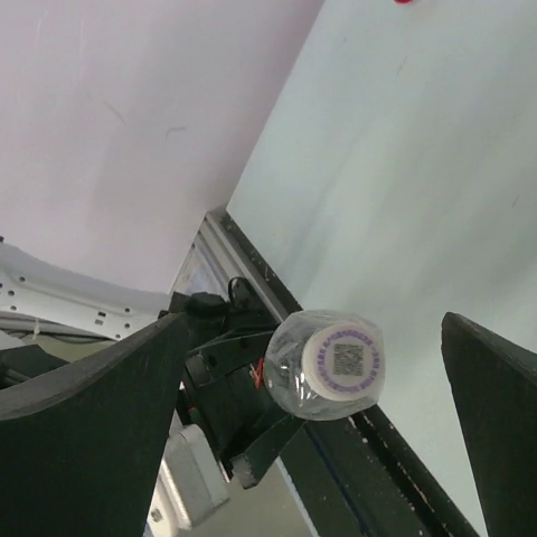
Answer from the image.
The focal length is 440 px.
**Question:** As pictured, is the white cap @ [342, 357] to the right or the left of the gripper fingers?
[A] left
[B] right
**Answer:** B

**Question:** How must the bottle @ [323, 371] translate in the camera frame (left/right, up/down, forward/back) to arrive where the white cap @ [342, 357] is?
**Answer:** right: 0.007 m, then up: 0.005 m, then forward: 0.001 m

